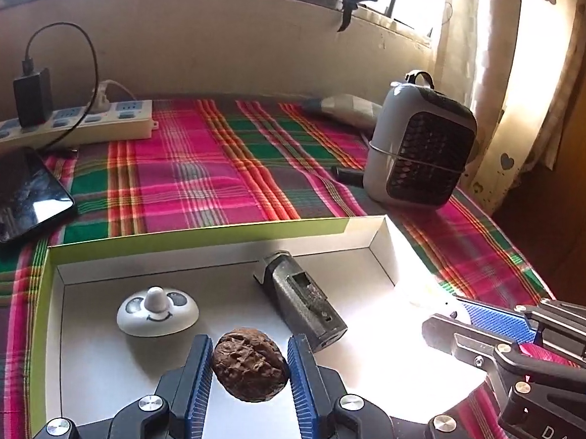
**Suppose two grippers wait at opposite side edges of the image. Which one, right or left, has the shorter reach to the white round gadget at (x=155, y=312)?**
Left

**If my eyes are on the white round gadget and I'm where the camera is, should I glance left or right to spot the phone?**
Left

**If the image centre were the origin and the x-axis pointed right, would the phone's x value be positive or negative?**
Negative

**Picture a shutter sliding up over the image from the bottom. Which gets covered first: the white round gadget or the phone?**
The white round gadget

